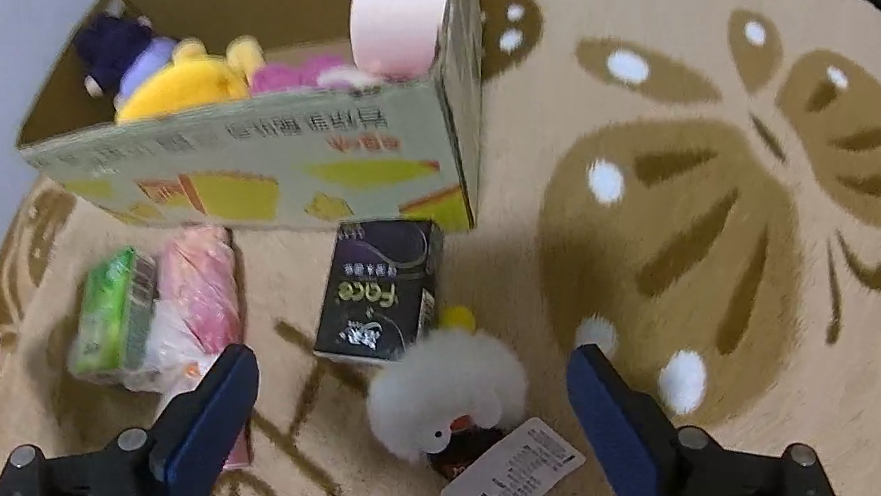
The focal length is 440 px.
In the camera view, does sliding the white fluffy toy away from the green tissue pack at pixel [109, 309] mean moving it right or left? right
If this photo were rotated 180 degrees, which would then sit nearer the top edge, the white fluffy toy or the black tissue pack at pixel [383, 293]? the white fluffy toy
If one person said the green tissue pack at pixel [109, 309] is left of the white fluffy toy and another said the white fluffy toy is left of the green tissue pack at pixel [109, 309], which claim would be right, the first claim or the second claim? the first claim
